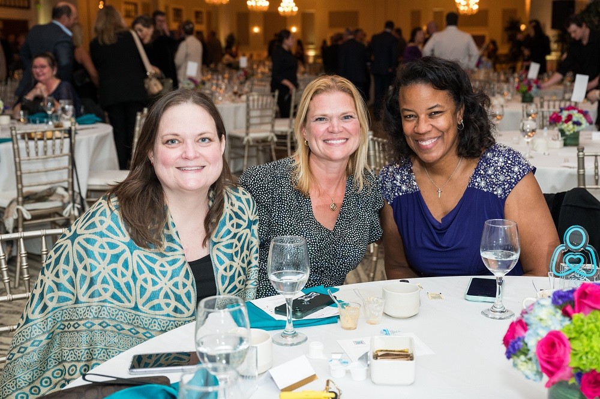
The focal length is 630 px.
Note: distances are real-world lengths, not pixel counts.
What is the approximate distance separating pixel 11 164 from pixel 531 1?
17.3 m

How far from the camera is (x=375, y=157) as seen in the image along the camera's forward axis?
3.84 meters

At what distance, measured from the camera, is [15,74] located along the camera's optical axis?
9875mm

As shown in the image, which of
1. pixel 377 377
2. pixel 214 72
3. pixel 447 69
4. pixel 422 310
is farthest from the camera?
pixel 214 72

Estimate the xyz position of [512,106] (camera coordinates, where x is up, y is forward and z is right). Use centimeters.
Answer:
(98, 661, 223)

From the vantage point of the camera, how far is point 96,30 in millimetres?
6074

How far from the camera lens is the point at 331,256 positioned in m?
2.33

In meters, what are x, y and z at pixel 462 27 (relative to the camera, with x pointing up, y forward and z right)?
(5.91, 21.67, 5.59)

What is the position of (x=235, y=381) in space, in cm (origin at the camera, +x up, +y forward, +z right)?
(-27, 95, -10)

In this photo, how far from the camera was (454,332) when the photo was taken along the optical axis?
1.51 meters

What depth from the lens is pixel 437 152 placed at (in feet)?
7.64

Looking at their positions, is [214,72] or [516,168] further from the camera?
[214,72]

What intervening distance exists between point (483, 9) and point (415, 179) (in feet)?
68.5

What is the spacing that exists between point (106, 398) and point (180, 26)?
12.3 metres

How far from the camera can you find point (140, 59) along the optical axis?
623cm

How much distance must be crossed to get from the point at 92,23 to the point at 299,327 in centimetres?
1653

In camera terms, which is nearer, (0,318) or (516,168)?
(516,168)

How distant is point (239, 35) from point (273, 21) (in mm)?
1334

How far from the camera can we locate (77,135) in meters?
4.68

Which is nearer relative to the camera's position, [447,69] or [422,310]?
[422,310]

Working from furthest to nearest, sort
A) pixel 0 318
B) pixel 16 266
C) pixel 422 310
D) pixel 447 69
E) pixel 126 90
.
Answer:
pixel 126 90 → pixel 16 266 → pixel 0 318 → pixel 447 69 → pixel 422 310

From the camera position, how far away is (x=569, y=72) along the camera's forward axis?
24.9 ft

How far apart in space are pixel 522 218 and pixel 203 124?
120cm
